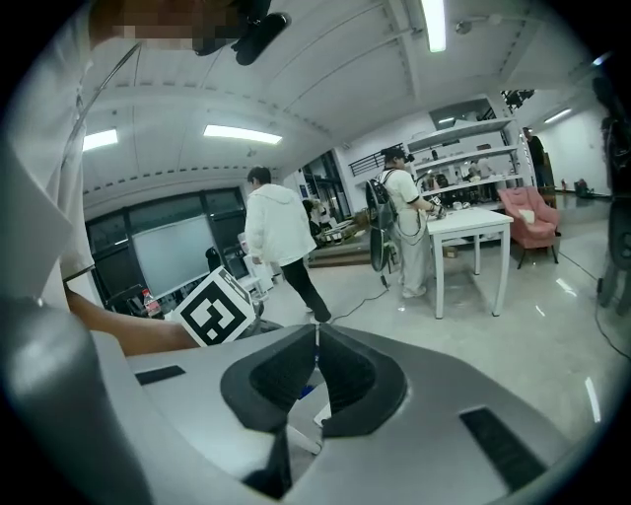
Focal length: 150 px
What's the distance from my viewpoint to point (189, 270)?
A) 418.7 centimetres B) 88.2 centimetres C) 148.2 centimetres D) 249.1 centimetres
D
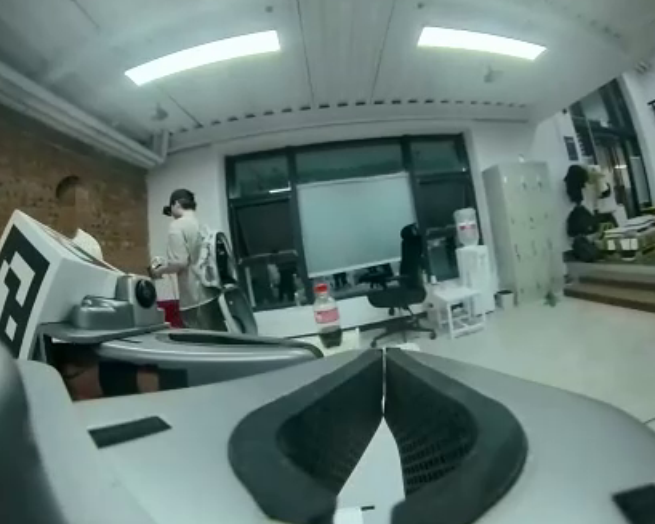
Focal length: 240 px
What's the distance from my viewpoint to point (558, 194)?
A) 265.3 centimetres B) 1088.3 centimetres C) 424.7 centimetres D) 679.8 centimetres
A
